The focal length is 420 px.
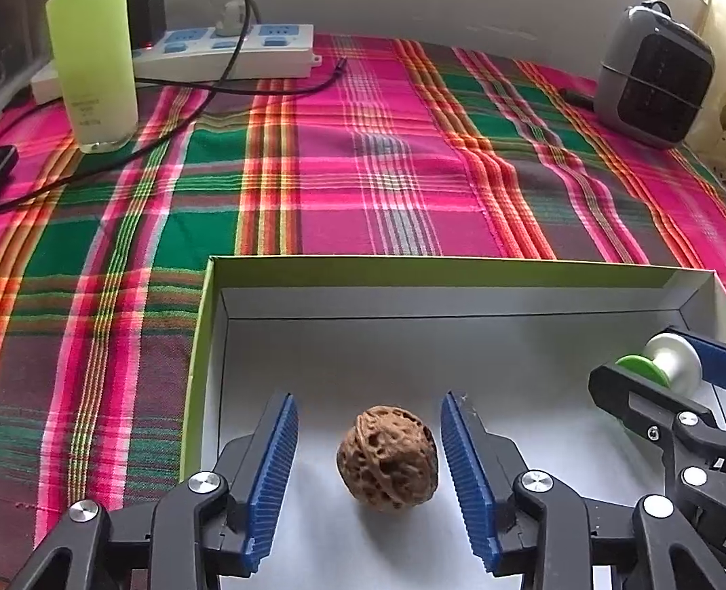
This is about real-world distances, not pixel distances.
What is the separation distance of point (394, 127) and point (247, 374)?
0.627 ft

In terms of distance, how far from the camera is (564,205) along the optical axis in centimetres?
23.4

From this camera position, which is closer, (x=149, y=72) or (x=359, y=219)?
(x=359, y=219)

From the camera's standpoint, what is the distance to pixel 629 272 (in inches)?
6.21

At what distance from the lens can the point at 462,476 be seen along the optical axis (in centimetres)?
9.3

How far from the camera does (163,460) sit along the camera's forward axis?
120mm

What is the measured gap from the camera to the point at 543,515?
0.07 m

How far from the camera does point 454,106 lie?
294mm

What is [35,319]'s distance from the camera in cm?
14.2

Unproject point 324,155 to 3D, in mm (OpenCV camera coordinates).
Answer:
(-22, -79, 227)

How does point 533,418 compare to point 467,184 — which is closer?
point 533,418

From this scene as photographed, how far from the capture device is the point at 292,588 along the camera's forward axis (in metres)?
0.10

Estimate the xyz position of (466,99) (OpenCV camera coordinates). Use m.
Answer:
(0.084, -0.160, 0.307)

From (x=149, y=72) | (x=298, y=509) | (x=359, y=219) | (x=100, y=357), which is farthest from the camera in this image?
(x=149, y=72)

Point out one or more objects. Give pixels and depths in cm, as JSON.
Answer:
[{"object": "walnut", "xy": [388, 458], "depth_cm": 10.6}, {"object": "green bottle", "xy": [91, 38], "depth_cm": 16.1}, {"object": "plaid-covered counter", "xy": [368, 153], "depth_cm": 23.0}, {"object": "box tray", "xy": [436, 268], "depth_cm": 14.3}]

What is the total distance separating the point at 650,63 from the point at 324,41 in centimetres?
30.9

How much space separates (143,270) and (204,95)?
166 mm

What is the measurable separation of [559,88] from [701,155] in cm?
38.0
